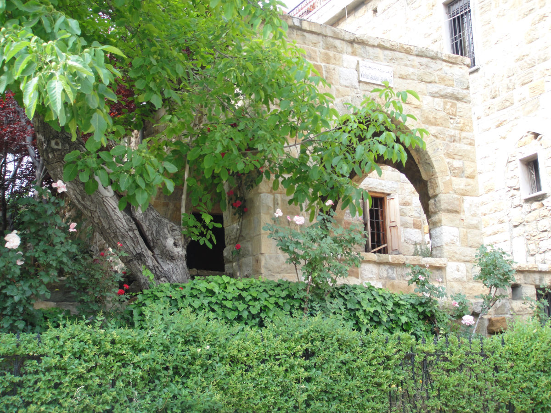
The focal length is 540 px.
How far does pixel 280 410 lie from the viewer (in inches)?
143

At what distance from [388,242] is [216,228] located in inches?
154

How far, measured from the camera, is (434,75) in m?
7.34

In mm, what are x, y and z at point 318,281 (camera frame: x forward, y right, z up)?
(4965, 393, -691)

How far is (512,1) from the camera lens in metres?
10.4

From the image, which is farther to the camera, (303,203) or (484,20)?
(484,20)

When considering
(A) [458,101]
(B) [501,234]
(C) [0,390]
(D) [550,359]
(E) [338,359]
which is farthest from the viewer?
(B) [501,234]

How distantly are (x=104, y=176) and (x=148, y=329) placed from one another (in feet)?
3.78

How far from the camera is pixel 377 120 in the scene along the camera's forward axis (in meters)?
6.71

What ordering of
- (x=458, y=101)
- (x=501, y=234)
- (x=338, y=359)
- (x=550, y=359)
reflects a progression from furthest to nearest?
(x=501, y=234), (x=458, y=101), (x=550, y=359), (x=338, y=359)

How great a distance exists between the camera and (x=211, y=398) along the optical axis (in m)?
3.37

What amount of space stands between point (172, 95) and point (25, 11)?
4.85ft

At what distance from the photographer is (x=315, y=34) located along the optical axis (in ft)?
21.9

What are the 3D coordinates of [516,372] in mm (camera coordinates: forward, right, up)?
(4598, 2039, -1409)

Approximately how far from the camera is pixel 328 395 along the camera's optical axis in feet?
12.6

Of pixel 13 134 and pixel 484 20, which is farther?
pixel 484 20

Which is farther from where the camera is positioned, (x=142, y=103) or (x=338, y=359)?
(x=142, y=103)

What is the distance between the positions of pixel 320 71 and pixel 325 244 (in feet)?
8.60

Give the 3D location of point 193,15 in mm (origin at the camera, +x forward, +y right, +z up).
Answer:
(5258, -794, 1852)

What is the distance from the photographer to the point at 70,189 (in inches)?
187

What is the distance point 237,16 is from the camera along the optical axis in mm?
4586

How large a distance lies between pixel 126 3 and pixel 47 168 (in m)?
1.55

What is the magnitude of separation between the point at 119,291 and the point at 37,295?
0.83 m
